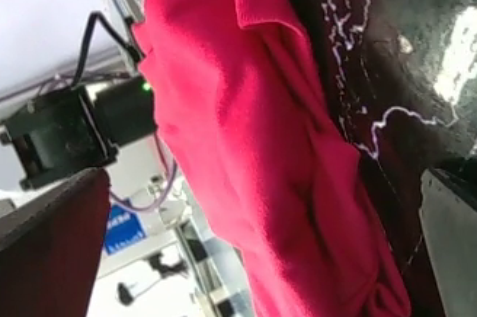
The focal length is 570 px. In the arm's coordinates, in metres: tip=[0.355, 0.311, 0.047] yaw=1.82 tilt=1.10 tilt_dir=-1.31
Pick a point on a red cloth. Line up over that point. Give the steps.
Red cloth: at (261, 153)
Where the gripper would land: (388, 120)
Error right in the picture ≈ -0.020 m
Error up in the picture ≈ -0.021 m
Picture right, in the arm's axes = (cos(yaw), sin(yaw)) = (cos(1.82), sin(1.82)) = (-0.247, 0.969)
Picture up, in the arm's axes = (-sin(yaw), cos(yaw)) = (-0.969, -0.247)
Move = error right × picture right + error up × picture up = -0.020 × (-0.247, 0.969) + (-0.021) × (-0.969, -0.247) = (0.025, -0.014) m
New position = tip + move = (0.355, 0.311) + (0.025, -0.014) = (0.380, 0.297) m
Distance to move = √(0.025² + (-0.014)²) = 0.029 m
Lined up before moving (within 0.02 m)? 0.029 ≥ 0.02, so no
